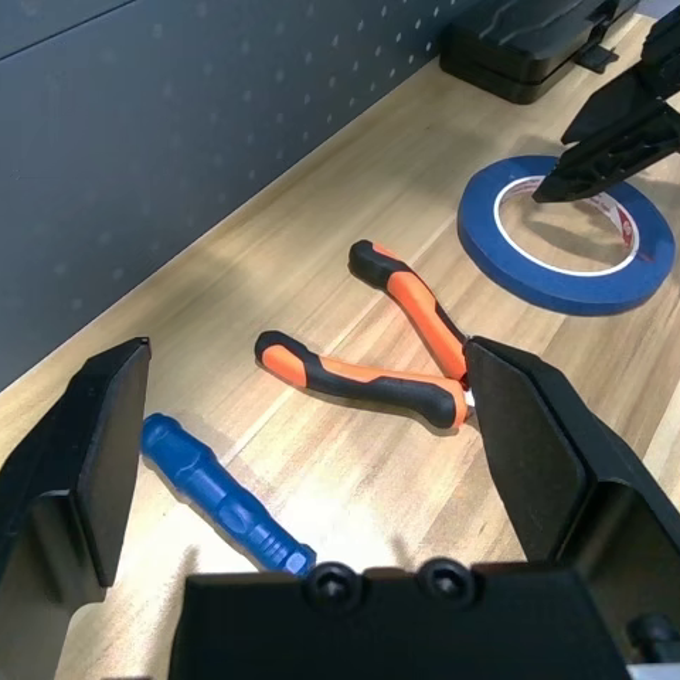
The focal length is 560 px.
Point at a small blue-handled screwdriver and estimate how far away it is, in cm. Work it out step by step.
Pixel: (182, 456)
Endpoints: (207, 515), (238, 484)
Span in the image = √((238 - 207)² + (515 - 484)²) = 44 px
True span ≈ 1.7 cm
Distance from the camera = focal length · true span / span in the image = 560 · 1.7 / 44 = 21.6 cm
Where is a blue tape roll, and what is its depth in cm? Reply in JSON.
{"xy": [609, 291], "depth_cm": 30.9}
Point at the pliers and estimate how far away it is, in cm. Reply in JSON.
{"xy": [442, 400], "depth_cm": 25.0}
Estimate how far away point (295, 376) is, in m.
0.27
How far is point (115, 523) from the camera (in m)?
0.10
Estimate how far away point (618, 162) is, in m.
0.31
